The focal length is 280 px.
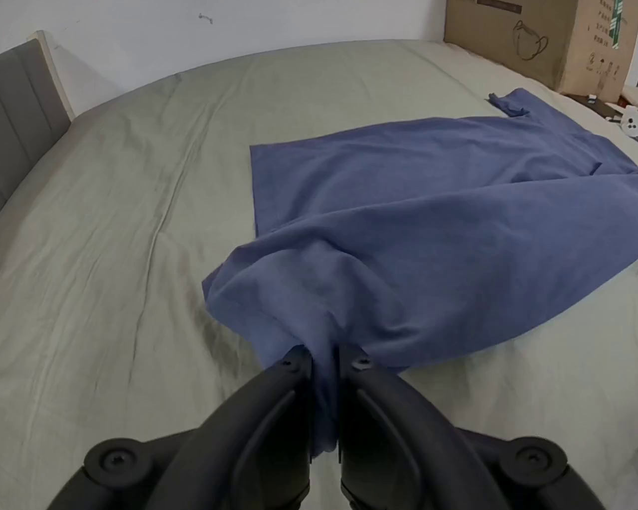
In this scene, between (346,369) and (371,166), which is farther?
(371,166)

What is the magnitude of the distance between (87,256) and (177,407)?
0.211 meters

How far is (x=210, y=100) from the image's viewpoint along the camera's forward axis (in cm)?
49.6

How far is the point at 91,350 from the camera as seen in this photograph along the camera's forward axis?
7.22 inches

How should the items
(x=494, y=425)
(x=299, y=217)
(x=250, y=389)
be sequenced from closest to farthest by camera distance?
(x=250, y=389), (x=494, y=425), (x=299, y=217)

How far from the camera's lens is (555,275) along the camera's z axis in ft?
0.586

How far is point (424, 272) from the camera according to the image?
0.591 feet

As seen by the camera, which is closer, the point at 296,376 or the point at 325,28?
the point at 296,376

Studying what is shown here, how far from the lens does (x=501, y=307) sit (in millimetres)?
169

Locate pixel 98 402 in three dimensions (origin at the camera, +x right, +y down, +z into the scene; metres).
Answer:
(-0.168, 0.117, 0.157)

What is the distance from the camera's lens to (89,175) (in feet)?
1.212

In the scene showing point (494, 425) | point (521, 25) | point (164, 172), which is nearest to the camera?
point (494, 425)

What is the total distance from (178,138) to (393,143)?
33.4 cm

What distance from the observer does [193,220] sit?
10.57 inches

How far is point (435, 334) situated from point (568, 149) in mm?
399

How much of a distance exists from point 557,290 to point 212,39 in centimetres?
108.8

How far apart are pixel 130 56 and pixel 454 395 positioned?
1175mm

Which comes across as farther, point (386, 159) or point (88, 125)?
point (88, 125)

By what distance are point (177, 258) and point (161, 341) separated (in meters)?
0.080

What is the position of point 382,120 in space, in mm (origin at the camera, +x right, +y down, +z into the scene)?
(93, -195, 373)

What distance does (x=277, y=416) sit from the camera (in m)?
0.070

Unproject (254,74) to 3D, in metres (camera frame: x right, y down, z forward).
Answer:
(-0.160, -0.437, 0.587)

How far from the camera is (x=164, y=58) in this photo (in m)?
0.719
